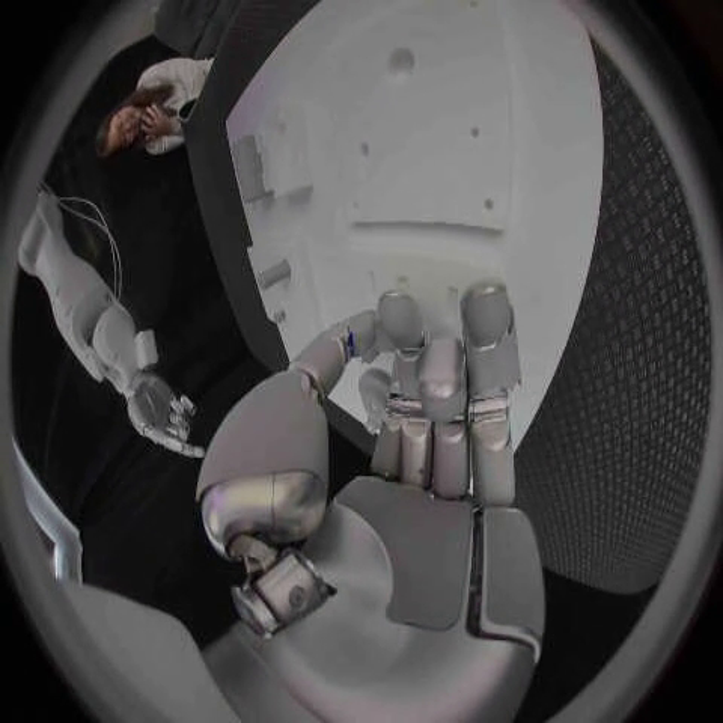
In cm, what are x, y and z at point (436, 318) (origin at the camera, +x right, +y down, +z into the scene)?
(4.9, -2.4, 13.9)

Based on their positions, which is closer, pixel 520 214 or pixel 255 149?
pixel 520 214

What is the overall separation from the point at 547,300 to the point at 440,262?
0.223 ft

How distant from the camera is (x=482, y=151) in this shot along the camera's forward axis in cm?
7.3

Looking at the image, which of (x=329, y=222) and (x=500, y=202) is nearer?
(x=500, y=202)

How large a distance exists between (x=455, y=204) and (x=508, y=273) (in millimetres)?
44

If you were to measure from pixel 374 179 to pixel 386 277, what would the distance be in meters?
0.06

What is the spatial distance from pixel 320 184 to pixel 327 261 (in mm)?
59

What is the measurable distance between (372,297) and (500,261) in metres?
0.10

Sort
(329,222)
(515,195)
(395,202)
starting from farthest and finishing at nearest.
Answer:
(329,222), (395,202), (515,195)

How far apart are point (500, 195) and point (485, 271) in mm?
37

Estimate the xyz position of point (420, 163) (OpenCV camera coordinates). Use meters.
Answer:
(0.032, -0.091, 0.095)

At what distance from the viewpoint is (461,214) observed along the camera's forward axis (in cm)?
9.6

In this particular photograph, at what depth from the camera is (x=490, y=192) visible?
0.08 metres

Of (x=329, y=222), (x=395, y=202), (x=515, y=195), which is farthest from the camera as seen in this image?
(x=329, y=222)

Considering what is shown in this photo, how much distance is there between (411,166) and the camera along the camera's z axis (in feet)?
0.33

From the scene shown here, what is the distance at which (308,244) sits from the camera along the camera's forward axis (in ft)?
0.64

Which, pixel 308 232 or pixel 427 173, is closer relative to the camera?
pixel 427 173

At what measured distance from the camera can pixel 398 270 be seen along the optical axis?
141 mm

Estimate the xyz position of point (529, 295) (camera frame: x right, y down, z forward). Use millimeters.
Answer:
(96, -31, 96)

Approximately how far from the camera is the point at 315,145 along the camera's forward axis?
0.13 meters

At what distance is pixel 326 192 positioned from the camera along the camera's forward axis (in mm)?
149

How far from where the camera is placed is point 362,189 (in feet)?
0.41
